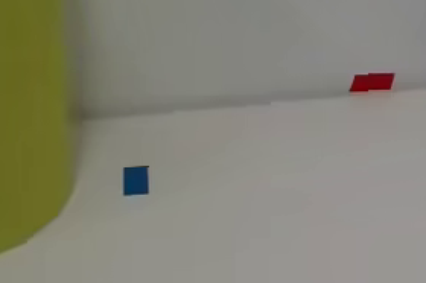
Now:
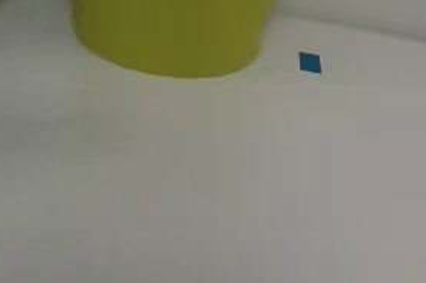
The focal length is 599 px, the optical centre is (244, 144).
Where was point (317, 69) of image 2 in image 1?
[144, 188]
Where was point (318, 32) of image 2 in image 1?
[147, 128]
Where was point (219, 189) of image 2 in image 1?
out of view
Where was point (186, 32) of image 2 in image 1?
out of view
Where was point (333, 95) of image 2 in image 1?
[161, 221]
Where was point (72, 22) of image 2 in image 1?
out of view
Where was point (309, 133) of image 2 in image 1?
out of view
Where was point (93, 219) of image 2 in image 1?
out of view
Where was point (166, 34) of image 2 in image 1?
out of view
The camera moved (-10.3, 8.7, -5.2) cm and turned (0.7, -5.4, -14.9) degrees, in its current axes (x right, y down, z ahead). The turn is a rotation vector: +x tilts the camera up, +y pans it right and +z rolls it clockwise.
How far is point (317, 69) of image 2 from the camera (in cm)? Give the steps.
Match in image 1: (144, 188)
Lens distortion: small
Corrected for the turn = (144, 188) rotated by (-0.7, 5.4, 14.9) degrees = (192, 175)
Parallax in x = 192 - 317 = -125 px
Pixels from centre = 192 - 244 = -52 px
Depth = (focal length × move right - pixels from centre × move ahead) / parallax = (599 × (-10.3) - (-52) × (-5.2)) / (-125) = (-6169.7 - 270.4) / (-125) = -6440.1 / (-125) = 51.5 cm
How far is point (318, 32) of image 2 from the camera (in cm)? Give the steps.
Match in image 1: (147, 128)
Lens distortion: small
Corrected for the turn = (147, 128) rotated by (-0.7, 5.4, 14.9) degrees = (210, 118)
Parallax in x = 210 - 318 = -108 px
Pixels from centre = 210 - 244 = -34 px
Depth = (focal length × move right - pixels from centre × move ahead) / parallax = (599 × (-10.3) - (-34) × (-5.2)) / (-108) = (-6169.7 - 176.8) / (-108) = -6346.5 / (-108) = 58.8 cm
